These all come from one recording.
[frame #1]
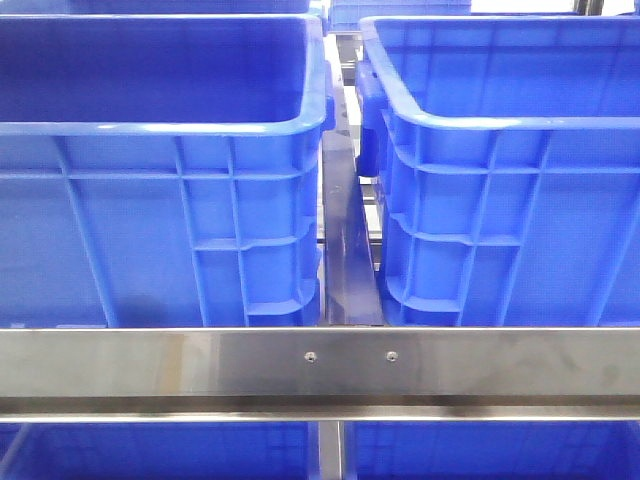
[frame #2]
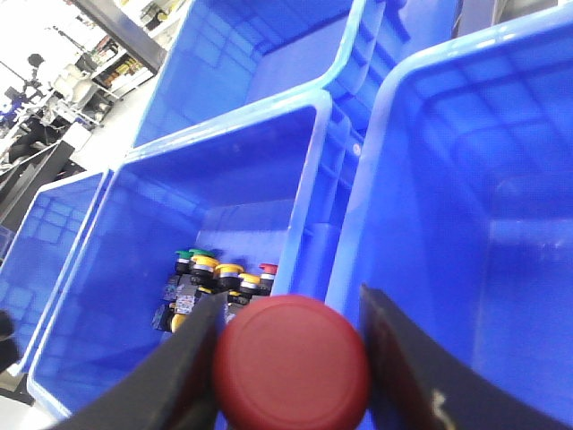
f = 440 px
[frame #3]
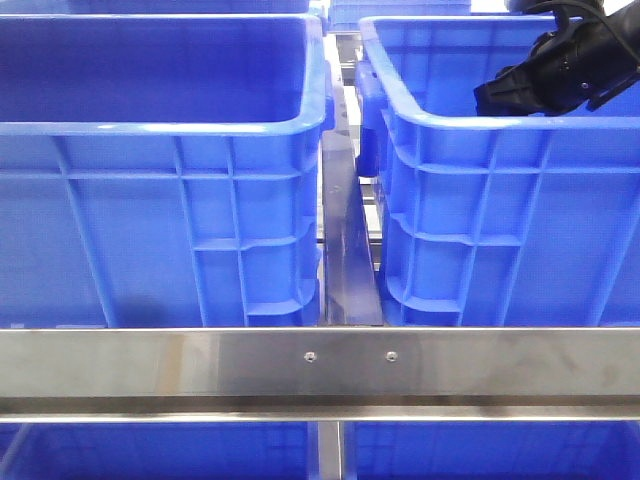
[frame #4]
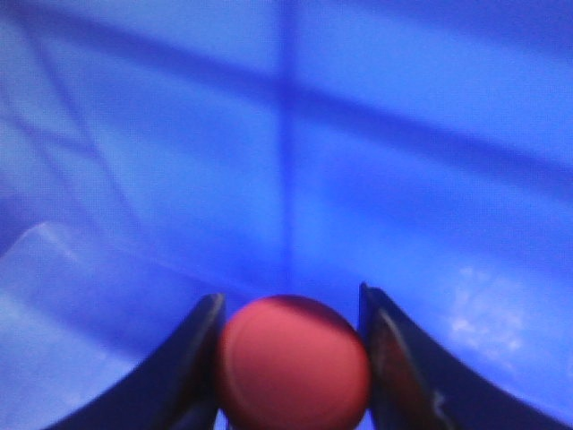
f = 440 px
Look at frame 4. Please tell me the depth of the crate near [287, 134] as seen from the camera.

98 mm

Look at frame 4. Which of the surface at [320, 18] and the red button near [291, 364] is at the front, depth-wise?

the surface at [320, 18]

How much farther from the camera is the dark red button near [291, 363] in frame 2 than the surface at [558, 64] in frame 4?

35 mm

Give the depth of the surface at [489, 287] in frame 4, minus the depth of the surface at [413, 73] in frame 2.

-188 mm

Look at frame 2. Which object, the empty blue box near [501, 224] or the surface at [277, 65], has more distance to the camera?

the surface at [277, 65]

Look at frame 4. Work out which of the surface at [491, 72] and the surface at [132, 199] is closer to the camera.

the surface at [491, 72]

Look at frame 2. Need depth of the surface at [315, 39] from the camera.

731 mm

